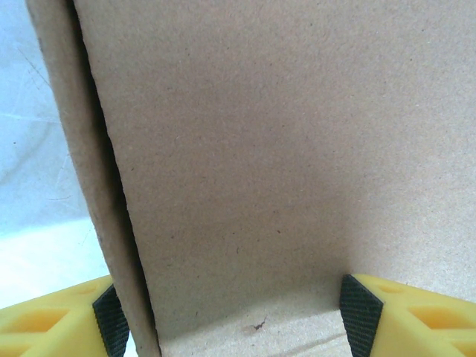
Do we move right or left to line up with the cardboard near [293, 140]? -> right
How far does the camera sit from the cardboard near [293, 140] (meters)? -> 0.072 metres
